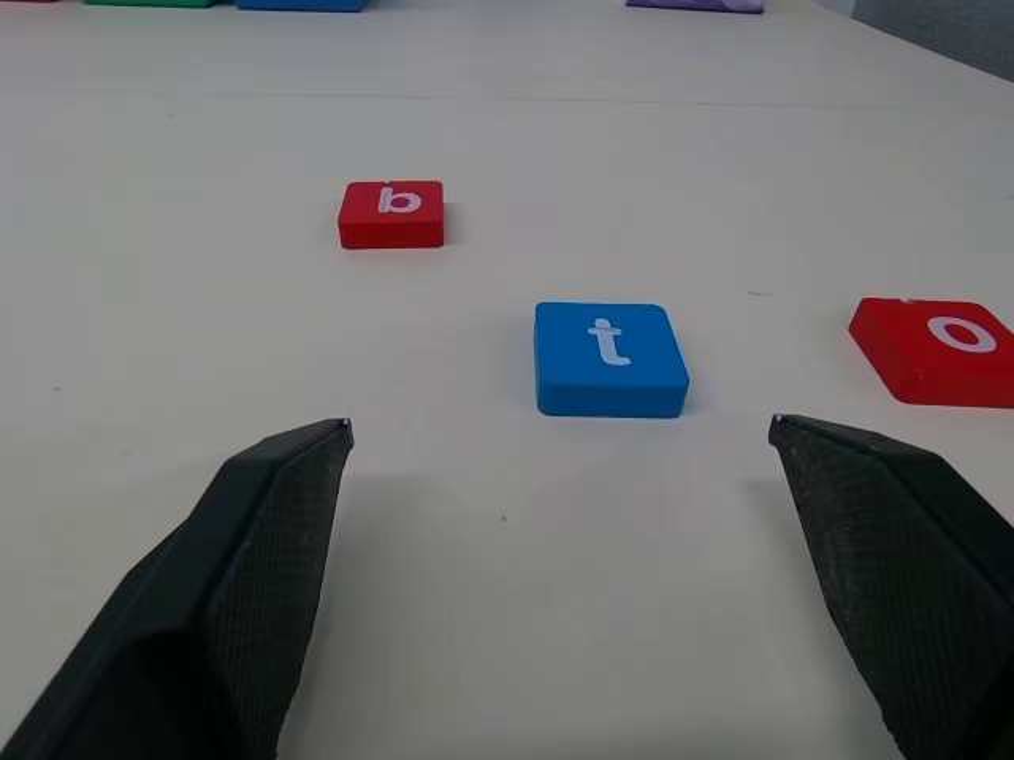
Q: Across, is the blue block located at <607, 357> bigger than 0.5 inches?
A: yes
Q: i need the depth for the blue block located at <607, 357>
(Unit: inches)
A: about 5.1 inches
